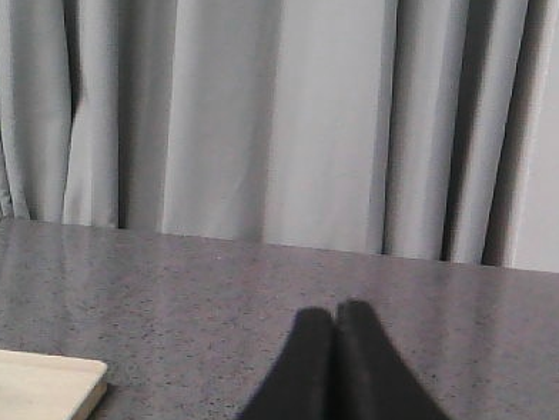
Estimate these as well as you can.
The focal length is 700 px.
1. Pick the farther one: pixel (x=136, y=407) or pixel (x=365, y=322). Reply in plain English.
Looking at pixel (x=136, y=407) and pixel (x=365, y=322), the one further back is pixel (x=136, y=407).
2. How far is pixel (x=39, y=409) from me, looking through this camera (cm)? Reply in plain English.
The camera depth at pixel (x=39, y=409) is 41.0 cm.
3. I need to know if pixel (x=371, y=70) is closer than 200 cm to the camera.
Yes.
4. What's the distance to pixel (x=147, y=37) from the camera position (cm)? Reply in plain English.
Pixel (x=147, y=37) sits 77.2 cm from the camera.
